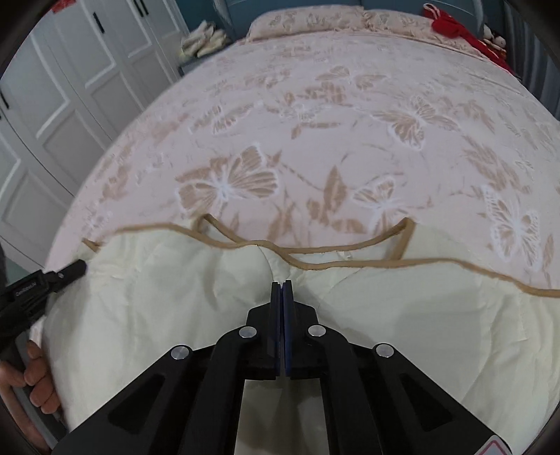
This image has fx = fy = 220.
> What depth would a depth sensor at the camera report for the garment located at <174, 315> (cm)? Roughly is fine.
15 cm
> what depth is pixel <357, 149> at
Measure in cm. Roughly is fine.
22 cm
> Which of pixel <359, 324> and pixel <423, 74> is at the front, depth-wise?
Pixel <359, 324>
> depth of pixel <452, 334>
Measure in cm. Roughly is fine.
10 cm
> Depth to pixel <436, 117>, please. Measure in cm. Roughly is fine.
23 cm
